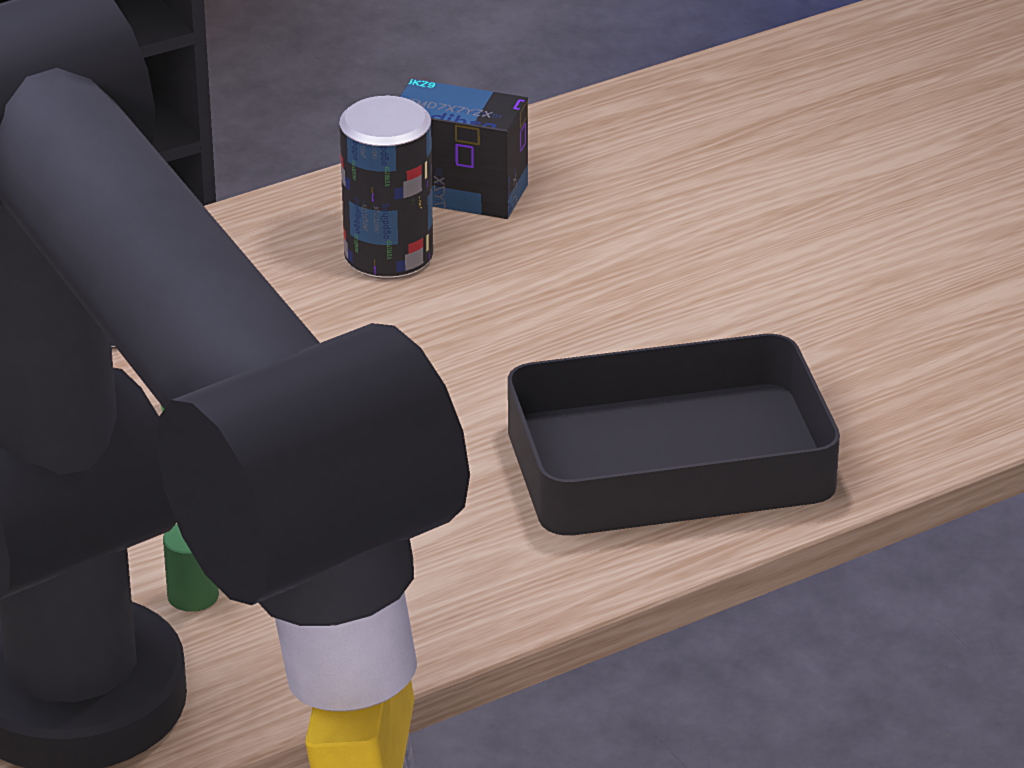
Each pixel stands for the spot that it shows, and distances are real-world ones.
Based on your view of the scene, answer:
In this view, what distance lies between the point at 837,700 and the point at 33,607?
1.446 metres

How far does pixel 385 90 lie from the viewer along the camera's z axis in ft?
14.241

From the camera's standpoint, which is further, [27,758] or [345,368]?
[27,758]

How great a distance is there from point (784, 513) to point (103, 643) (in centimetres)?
49.0

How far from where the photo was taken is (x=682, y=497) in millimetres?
2325

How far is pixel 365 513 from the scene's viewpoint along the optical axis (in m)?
1.682

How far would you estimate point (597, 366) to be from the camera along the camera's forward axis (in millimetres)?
2421

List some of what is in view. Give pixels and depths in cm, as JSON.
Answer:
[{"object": "box", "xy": [475, 147], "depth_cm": 261.1}, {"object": "tray", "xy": [671, 434], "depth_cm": 241.2}]

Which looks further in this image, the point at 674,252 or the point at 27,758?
the point at 674,252

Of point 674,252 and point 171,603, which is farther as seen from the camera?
point 674,252

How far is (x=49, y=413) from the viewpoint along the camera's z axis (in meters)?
2.009

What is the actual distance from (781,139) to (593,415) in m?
0.401

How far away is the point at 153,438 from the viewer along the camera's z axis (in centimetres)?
206.4

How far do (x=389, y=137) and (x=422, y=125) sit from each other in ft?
0.095

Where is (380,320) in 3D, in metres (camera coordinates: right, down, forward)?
(-0.095, -0.046, 2.531)

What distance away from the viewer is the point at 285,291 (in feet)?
8.405

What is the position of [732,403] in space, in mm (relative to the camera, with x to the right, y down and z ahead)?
(154, 14, 2441)

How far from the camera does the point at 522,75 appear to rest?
172.03 inches
